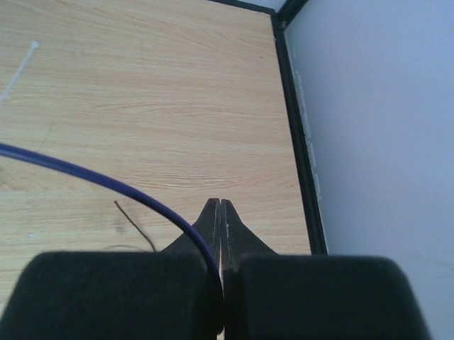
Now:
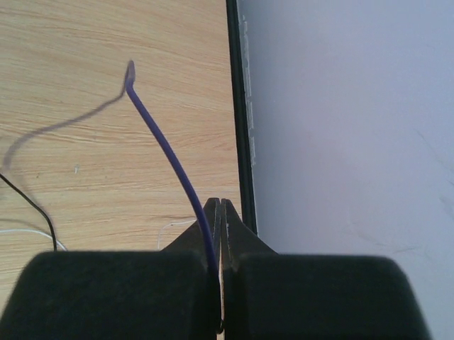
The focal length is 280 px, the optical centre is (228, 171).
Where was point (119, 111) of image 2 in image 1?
[199, 162]
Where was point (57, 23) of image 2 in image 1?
[156, 107]
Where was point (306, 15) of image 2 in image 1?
[349, 62]
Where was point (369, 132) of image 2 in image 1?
[423, 157]
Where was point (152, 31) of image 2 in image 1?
[221, 99]
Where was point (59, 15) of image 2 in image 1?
[158, 101]
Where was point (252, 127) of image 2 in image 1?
[314, 165]
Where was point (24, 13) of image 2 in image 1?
[137, 104]
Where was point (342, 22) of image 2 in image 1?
[382, 63]
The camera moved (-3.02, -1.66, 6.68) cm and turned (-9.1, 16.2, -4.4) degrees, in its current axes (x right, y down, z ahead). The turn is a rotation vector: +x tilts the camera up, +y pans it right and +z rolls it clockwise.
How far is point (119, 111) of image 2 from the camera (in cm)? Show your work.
Same point in image 1: (199, 162)
Lens distortion: small
With the camera's turn undone = (199, 162) rotated by (9.1, -16.2, 4.4) degrees = (115, 109)
Shift in x = 115 - 119 = -4 px, too small to triangulate
Estimated depth ≈ 33.9 cm
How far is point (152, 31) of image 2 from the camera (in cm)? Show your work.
Same point in image 1: (221, 99)
Lens distortion: small
With the camera's turn undone = (221, 99) rotated by (9.1, -16.2, 4.4) degrees = (144, 40)
Shift in y = 40 - 31 = 9 px, too small to triangulate
Estimated depth ≈ 37.5 cm
